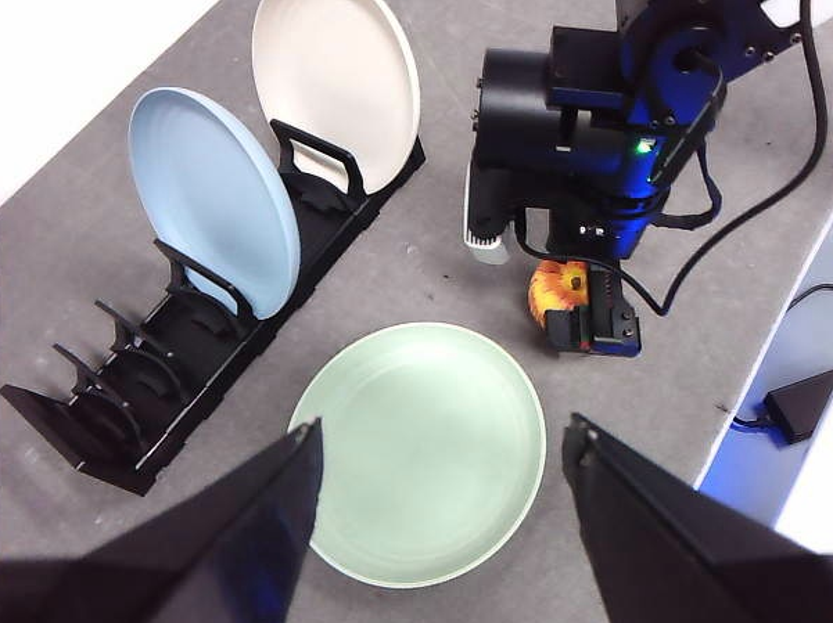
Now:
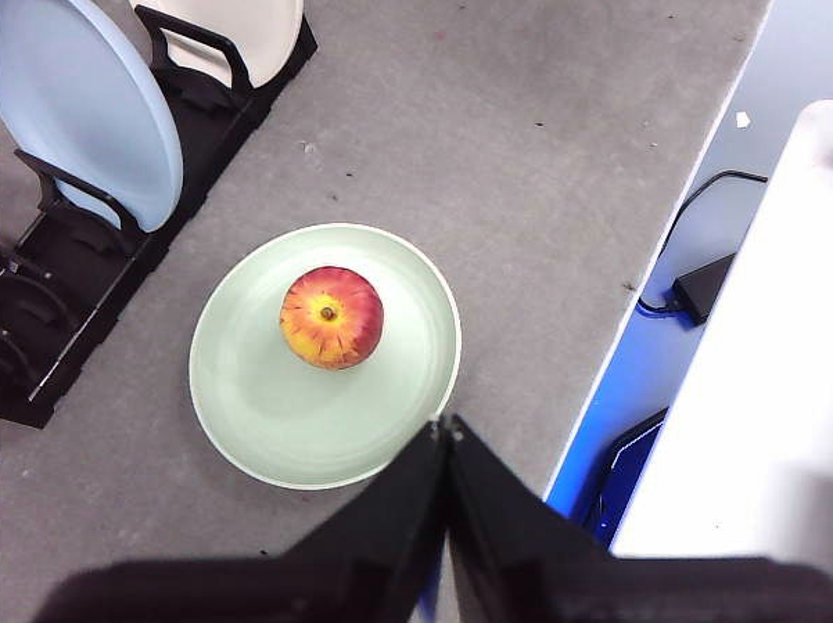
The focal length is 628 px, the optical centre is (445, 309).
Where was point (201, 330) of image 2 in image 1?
[298, 414]
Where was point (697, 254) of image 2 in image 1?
[791, 367]
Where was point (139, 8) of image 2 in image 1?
[273, 122]
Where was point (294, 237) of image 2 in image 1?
[390, 332]
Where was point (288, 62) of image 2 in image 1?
[400, 173]
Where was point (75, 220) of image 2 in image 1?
[197, 304]
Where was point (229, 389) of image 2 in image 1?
hidden
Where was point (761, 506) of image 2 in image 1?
out of view
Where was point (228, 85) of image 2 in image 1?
[344, 190]
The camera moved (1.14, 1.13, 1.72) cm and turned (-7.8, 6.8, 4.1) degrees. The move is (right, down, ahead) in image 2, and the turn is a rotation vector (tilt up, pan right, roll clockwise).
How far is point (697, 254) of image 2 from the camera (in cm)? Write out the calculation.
Match in image 1: (791, 367)
Lens distortion: small
Corrected for the turn = (791, 367) rotated by (7.8, -6.8, -4.1) degrees = (699, 260)
Parallax in y = 260 - 254 = 6 px, too small to triangulate
Depth by eye ≈ 131.8 cm
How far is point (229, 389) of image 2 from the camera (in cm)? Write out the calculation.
Match in image 1: hidden, so can't triangulate
Depth by eye ≈ 47.1 cm
